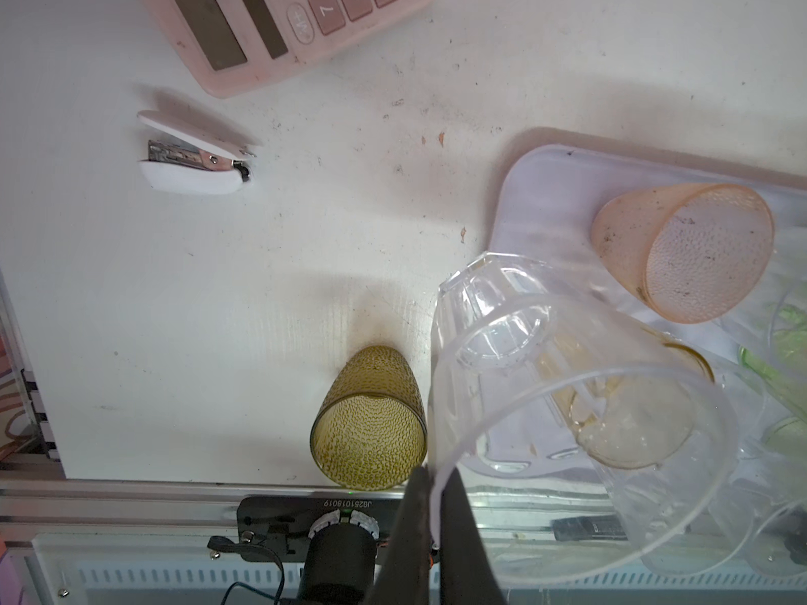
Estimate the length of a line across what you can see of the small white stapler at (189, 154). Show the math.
Real size ≈ 4.0 cm
Edges: (174, 192), (200, 129)
Apparent size = √((200 − 174)² + (192 − 129)²) = 68 px
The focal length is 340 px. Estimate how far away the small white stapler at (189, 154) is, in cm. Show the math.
Depth = focal length × real size / apparent size = 340 × 4.0 / 68 = 20.0 cm
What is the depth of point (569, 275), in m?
0.27
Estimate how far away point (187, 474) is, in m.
0.31
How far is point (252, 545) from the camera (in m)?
0.32
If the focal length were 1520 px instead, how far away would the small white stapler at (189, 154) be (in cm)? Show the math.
Depth = focal length × real size / apparent size = 1520 × 4.0 / 68 = 89.4 cm
